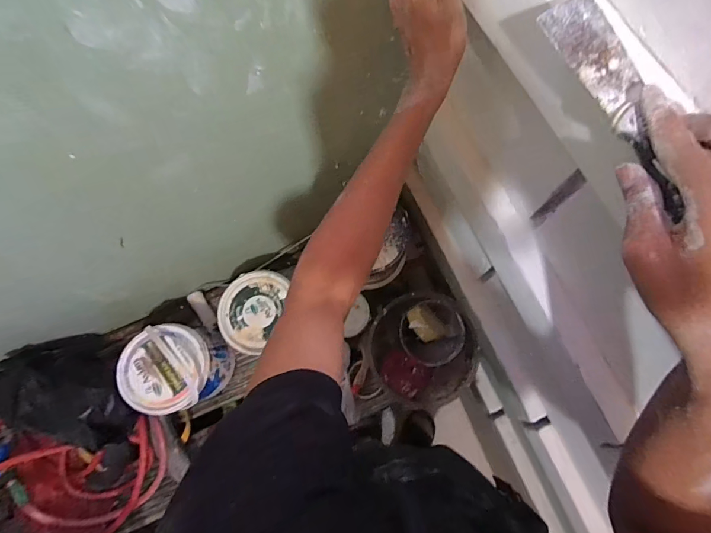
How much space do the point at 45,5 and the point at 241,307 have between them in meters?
0.621

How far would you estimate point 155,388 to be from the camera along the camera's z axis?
84.0 centimetres

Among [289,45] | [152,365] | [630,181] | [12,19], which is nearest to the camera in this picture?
[630,181]

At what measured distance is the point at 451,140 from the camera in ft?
1.909

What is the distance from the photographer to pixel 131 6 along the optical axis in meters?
0.367

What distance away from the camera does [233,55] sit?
459mm

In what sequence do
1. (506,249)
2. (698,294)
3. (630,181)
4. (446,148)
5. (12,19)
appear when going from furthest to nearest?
(446,148), (506,249), (12,19), (630,181), (698,294)

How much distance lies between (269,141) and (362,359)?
0.586 metres

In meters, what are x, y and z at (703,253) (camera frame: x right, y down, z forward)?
(0.187, -0.007, 0.191)

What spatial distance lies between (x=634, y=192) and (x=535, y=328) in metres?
0.341

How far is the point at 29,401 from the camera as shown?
2.698 ft

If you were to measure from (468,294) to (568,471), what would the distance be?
0.358 meters

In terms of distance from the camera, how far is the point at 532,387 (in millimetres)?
715

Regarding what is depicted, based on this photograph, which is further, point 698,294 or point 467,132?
point 467,132

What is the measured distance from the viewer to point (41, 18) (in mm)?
354

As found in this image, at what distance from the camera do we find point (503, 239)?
530 millimetres

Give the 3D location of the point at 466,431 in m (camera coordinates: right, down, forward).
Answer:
(0.415, 0.606, 1.411)

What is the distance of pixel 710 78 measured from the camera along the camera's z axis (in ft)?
0.758

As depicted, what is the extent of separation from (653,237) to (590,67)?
12.3cm

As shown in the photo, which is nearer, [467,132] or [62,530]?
[467,132]

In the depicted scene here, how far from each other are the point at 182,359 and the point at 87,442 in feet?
0.724

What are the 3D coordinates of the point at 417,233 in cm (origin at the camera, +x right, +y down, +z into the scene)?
(18.0, -9.5, 106.9)

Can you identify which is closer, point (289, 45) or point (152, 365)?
point (289, 45)
